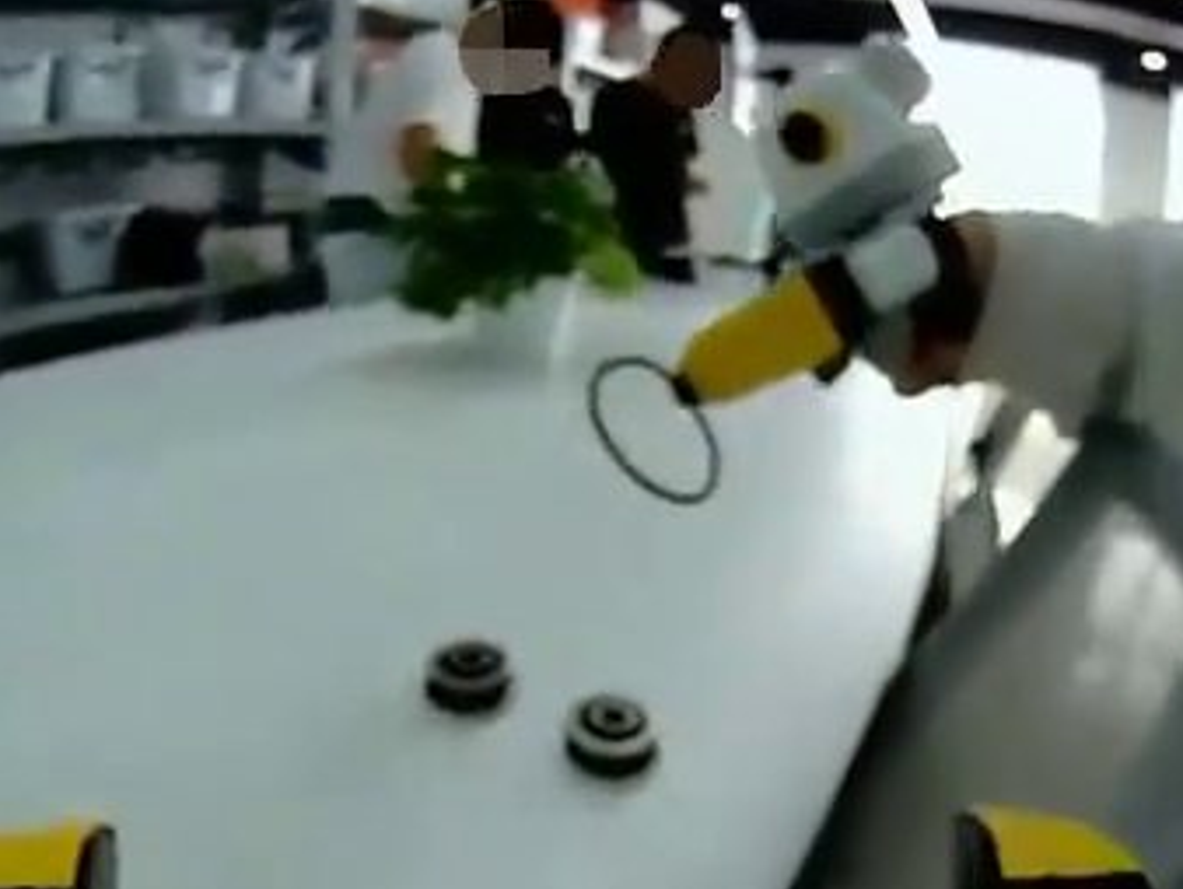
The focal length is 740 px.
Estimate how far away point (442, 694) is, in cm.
34.2
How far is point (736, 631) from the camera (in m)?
0.42
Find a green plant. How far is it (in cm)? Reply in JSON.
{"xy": [484, 229], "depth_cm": 90.6}
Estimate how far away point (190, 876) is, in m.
0.24
